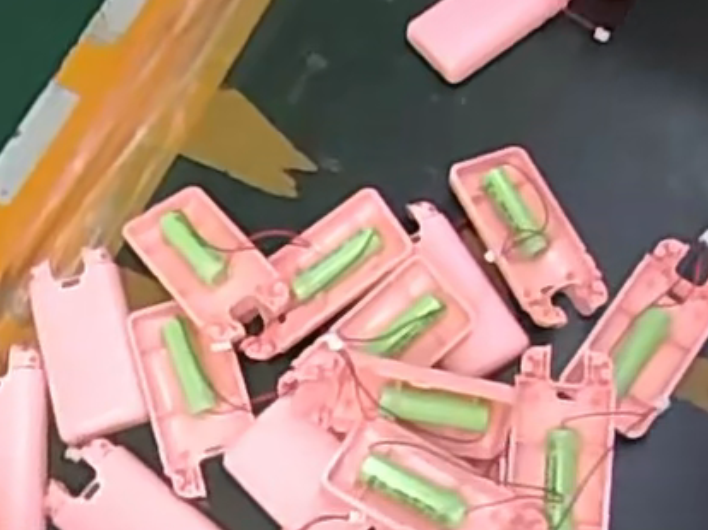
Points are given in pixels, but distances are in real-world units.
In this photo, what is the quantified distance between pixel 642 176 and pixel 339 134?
163 millimetres

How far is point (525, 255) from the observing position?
50.1 centimetres

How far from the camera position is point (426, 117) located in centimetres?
54.4

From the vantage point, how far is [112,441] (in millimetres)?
492

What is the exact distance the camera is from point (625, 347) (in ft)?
1.575

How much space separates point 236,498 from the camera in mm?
478

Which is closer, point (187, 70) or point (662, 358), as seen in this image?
point (662, 358)

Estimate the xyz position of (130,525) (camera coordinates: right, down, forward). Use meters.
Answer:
(-0.100, 0.117, 0.477)

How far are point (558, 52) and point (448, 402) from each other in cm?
21.3

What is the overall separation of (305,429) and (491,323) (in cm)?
9.9

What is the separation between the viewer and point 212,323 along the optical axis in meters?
0.484

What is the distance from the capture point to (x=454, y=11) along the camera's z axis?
0.556 meters

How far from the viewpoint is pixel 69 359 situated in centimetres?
50.7

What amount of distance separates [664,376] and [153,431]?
0.797 ft

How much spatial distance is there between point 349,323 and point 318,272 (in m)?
0.029

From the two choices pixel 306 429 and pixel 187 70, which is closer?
pixel 306 429

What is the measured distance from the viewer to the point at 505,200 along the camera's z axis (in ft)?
1.667

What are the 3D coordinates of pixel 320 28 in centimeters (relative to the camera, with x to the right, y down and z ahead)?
(-1.9, -13.1, 57.3)

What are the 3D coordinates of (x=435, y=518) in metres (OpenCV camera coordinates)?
(0.035, 0.108, 0.443)

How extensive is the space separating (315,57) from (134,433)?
22.0 cm
